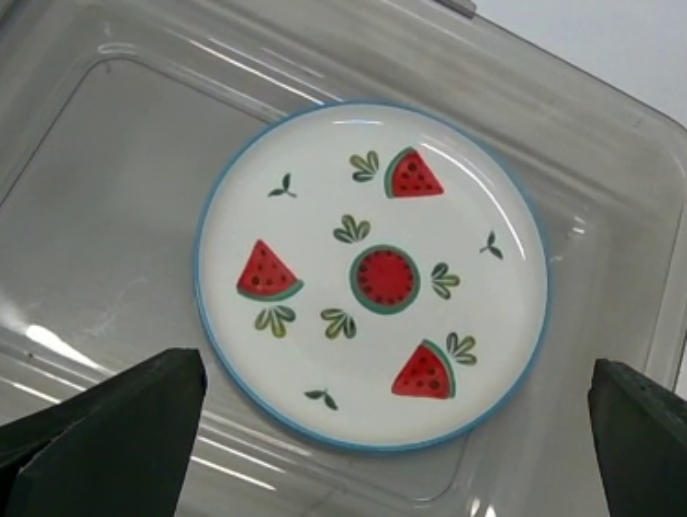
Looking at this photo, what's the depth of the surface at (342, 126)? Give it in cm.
43.8 cm.
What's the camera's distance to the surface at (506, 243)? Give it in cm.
43.2 cm.
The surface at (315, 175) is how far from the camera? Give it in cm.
43.0 cm.
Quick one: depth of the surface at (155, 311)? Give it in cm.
40.0 cm.
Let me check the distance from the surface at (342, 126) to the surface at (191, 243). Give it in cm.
11.2 cm.
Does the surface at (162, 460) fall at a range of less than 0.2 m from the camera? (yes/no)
Yes.
